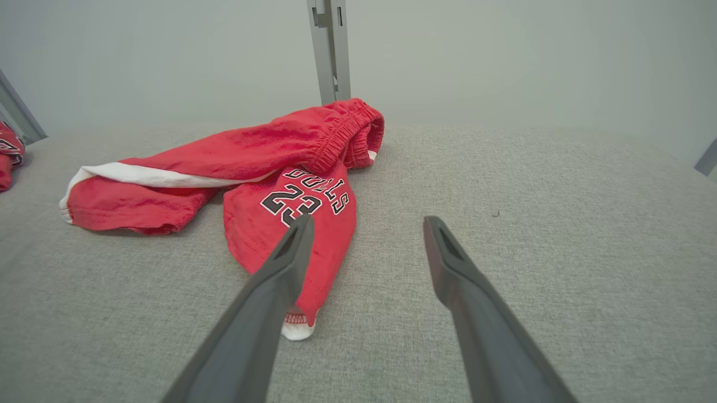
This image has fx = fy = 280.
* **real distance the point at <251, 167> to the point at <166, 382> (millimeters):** 150
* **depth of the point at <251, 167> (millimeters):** 225
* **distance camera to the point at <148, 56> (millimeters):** 677
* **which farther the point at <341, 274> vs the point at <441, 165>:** point at <441, 165>
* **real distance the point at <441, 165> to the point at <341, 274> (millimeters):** 169
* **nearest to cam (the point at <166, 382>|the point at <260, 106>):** point at <166, 382>
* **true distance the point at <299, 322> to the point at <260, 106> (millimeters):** 682
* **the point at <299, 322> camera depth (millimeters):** 166
